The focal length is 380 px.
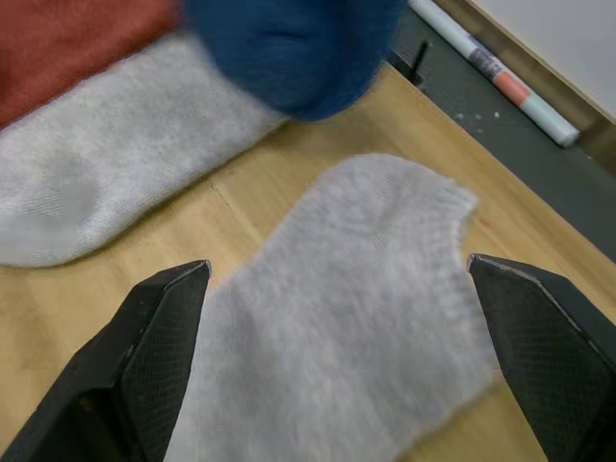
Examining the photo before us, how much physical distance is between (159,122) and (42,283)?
7.9cm

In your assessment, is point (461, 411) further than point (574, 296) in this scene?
Yes

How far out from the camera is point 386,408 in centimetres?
11.7

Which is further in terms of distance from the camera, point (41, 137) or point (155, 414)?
point (41, 137)

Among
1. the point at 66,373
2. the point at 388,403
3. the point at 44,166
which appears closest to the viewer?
the point at 66,373

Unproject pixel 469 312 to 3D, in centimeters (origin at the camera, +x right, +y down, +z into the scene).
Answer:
(5.1, 2.7, 12.0)

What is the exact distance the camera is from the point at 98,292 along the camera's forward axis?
0.139m

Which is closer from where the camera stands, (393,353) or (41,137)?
(393,353)

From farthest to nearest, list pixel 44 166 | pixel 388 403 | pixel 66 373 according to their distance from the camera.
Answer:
pixel 44 166 > pixel 388 403 > pixel 66 373

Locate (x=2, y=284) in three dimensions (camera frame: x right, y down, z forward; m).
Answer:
(-0.116, 0.021, 0.140)

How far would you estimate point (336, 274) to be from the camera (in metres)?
0.135

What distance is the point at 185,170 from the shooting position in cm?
15.4

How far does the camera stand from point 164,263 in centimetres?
14.3

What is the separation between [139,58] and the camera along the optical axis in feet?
0.586

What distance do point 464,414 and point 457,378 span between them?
1.2 centimetres

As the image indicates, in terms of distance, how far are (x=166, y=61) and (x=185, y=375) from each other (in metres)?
0.151

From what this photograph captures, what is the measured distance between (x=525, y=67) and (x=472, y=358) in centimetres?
105.5

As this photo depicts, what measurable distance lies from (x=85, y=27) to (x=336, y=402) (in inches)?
8.48

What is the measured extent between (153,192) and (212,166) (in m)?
0.026

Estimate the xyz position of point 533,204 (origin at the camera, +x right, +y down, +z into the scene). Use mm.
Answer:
(95, -11, 157)

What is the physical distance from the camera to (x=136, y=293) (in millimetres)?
77

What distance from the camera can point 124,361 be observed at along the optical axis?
0.061 metres

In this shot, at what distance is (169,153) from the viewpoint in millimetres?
157
